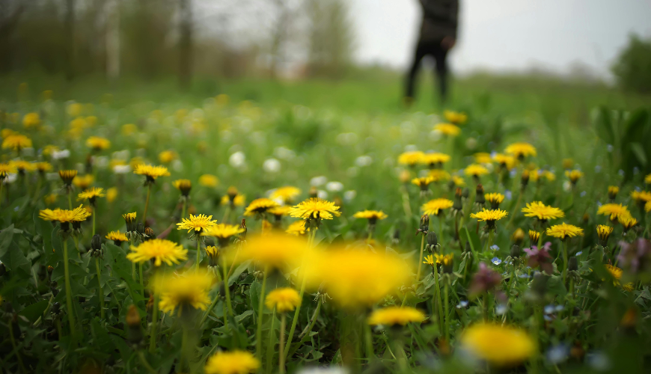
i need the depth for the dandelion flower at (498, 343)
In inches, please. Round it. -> The camera is 9 in from the dandelion flower at (498, 343).
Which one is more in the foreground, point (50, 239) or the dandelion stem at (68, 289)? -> The dandelion stem at (68, 289), it seems.
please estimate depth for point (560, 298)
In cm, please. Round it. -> 36 cm.
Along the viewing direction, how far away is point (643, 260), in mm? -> It's about 276 mm away.
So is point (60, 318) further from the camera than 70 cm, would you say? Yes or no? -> No
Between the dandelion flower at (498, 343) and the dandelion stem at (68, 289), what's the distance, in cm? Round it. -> They're about 33 cm apart.
